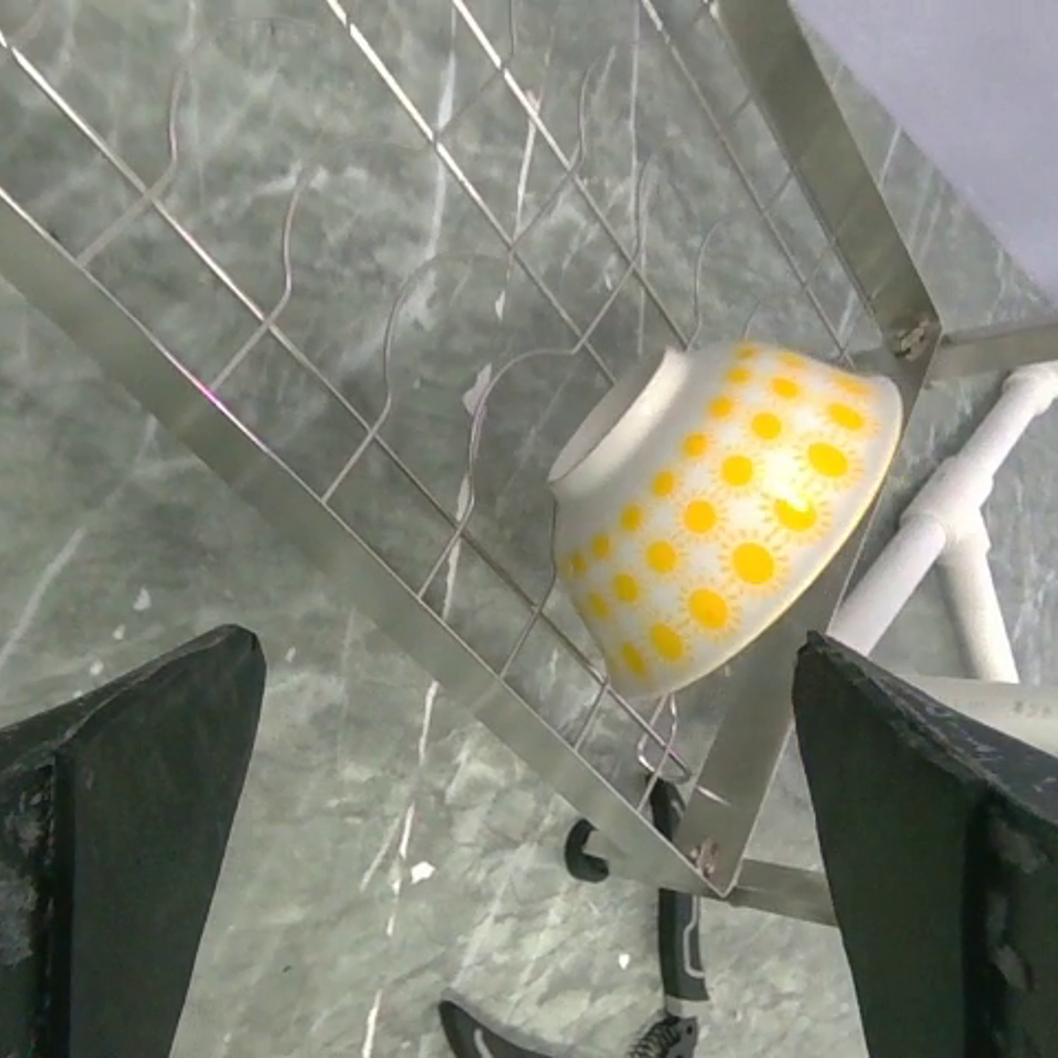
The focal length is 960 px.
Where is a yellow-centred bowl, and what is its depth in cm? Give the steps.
Position in the image: (726, 461)
Edge pixels: (588, 627), (818, 362)
Apparent size = √((818 - 588)² + (627 - 362)²) = 351 px
Real size ≈ 9.2 cm
Distance from the camera = focal length · real size / apparent size = 960 · 9.2 / 351 = 25.2 cm
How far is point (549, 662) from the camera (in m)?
0.360
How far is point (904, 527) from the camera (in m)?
0.535
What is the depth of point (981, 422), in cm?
62.1
